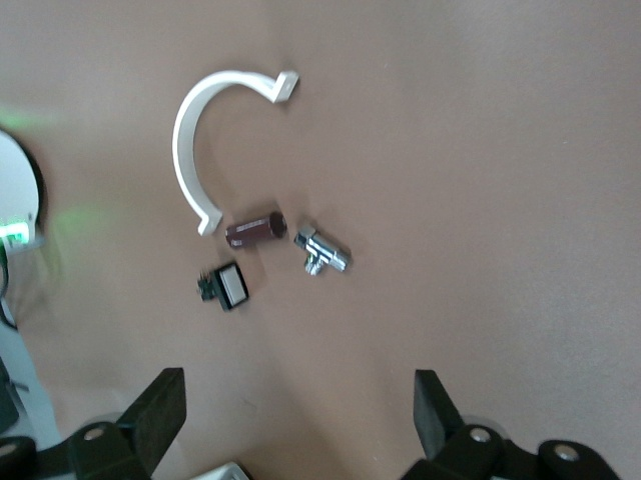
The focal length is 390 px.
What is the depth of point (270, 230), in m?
0.39
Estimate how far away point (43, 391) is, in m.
0.74
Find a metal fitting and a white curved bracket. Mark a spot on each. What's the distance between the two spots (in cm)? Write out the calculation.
Metal fitting: at (324, 252), depth: about 38.5 cm
White curved bracket: at (276, 90), depth: about 35.0 cm
Difference in the image plane: about 15.4 cm
Depth difference = 38.5 - 35.0 = 3.5 cm
Distance = sqrt(difference in the image plane^2 + depth difference^2) = sqrt(15.4^2 + 3.5^2) = 15.8 cm
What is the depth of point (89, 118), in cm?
48.7
